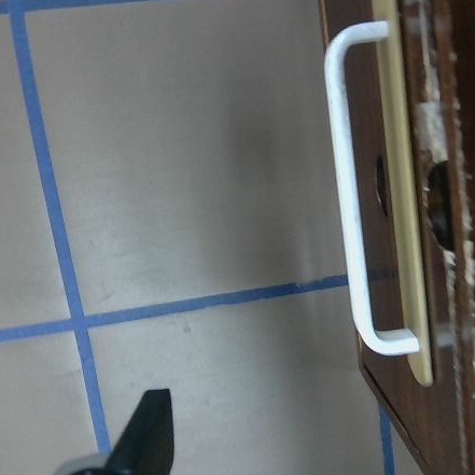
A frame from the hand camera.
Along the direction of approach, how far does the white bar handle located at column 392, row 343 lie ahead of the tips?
Approximately 100 millimeters.
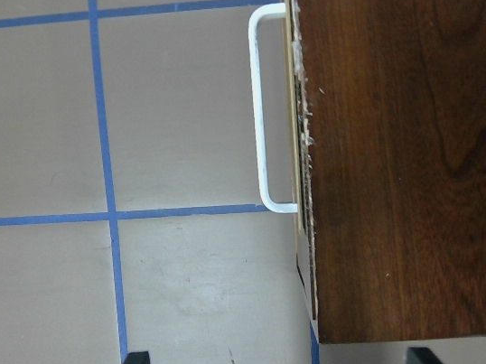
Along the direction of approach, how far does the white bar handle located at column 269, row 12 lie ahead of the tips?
Approximately 198 millimeters.
